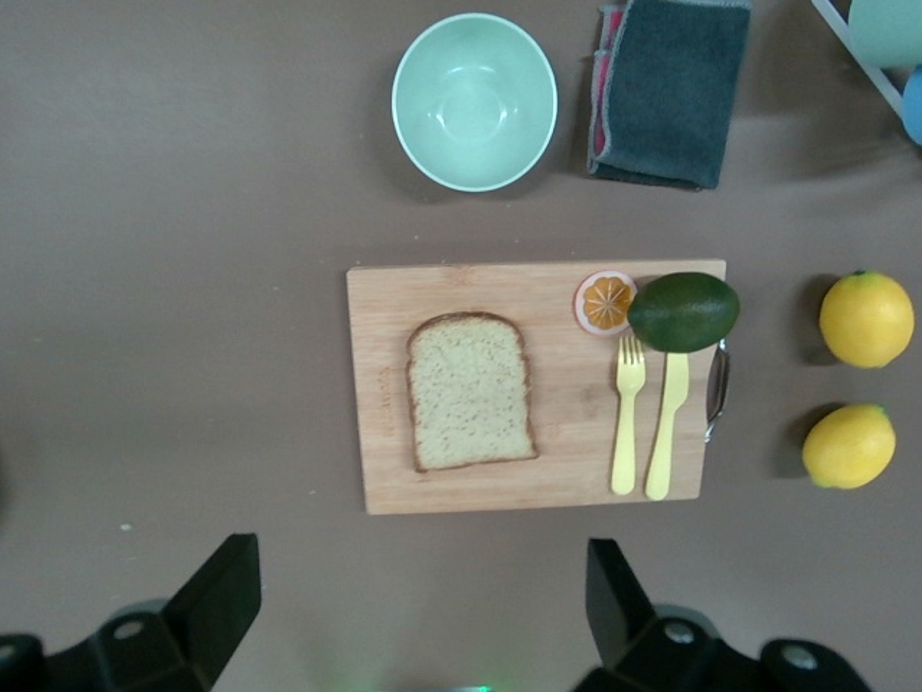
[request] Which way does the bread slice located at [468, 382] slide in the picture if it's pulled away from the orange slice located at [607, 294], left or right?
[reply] left
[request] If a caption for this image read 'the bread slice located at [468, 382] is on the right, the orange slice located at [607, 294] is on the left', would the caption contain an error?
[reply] yes
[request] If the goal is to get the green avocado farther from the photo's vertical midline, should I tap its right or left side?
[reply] left
